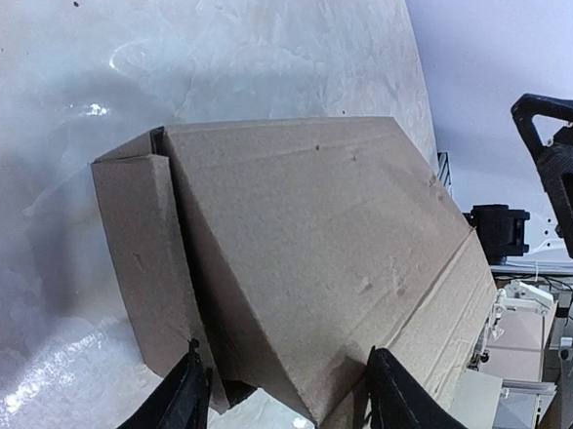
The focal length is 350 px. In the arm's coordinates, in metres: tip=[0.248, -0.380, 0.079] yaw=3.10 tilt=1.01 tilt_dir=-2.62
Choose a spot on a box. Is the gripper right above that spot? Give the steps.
Box: at (307, 238)
Where the gripper would land: (286, 366)
Error right in the image: about 0.013 m
Error up in the image: about 0.038 m
Image right, in the arm's axes = (cos(yaw), sin(yaw)) = (cos(3.10), sin(3.10)) = (-0.999, 0.042)
Image up, in the arm's axes = (-sin(yaw), cos(yaw)) = (-0.042, -0.999)
Move = error right * image right + error up * image up = 0.013 * (-0.999, 0.042) + 0.038 * (-0.042, -0.999) = (-0.015, -0.037) m
Goal = tip + move = (0.248, -0.380) + (-0.015, -0.037) = (0.233, -0.417) m
Distance to move = sqrt((-0.015)^2 + (-0.037)^2) = 0.040 m
Lined up (within 0.02 m)? 0.040 >= 0.02, so no
